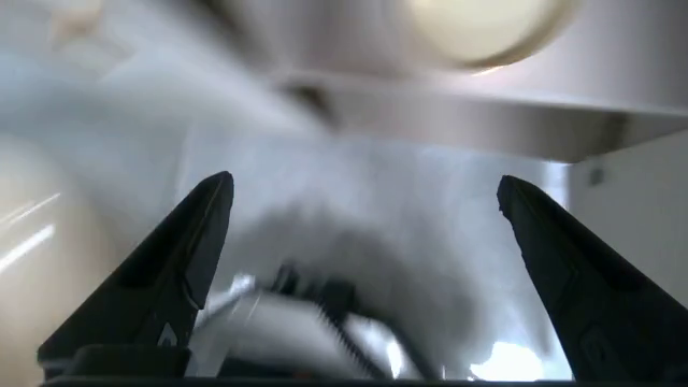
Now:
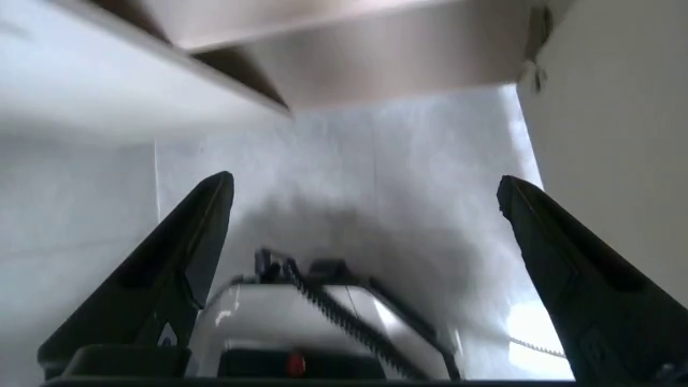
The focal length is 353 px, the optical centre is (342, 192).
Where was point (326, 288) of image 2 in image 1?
[347, 320]
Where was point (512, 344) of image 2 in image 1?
out of view
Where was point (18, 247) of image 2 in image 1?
[50, 209]
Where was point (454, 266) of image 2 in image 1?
[459, 313]
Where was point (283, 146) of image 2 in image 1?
[319, 159]
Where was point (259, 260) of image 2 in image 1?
[283, 275]
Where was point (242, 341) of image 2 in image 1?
[252, 349]
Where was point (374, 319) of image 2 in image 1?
[387, 360]
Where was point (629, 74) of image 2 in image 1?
out of view
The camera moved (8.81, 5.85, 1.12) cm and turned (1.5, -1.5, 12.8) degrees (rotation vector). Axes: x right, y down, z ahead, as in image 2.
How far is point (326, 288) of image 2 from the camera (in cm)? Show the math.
Same point in image 1: (347, 320)
Lens distortion: small
Without the rotation = (347, 320) rotated by (-1.5, 1.5, -12.8) degrees = (386, 325)
Shift in x = 386 - 326 = 60 px
Pixels from centre = 386 - 342 = 44 px
Depth = (focal length * move right - pixels from centre * move ahead) / shift = (353 * 8.81 - 44 * 1.12) / 60 = (3109.93 - 49.28) / 60 = 3060.65 / 60 = 51.0 cm
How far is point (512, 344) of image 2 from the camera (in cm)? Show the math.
Same point in image 1: out of view, so can't triangulate
Depth ≈ 66.7 cm
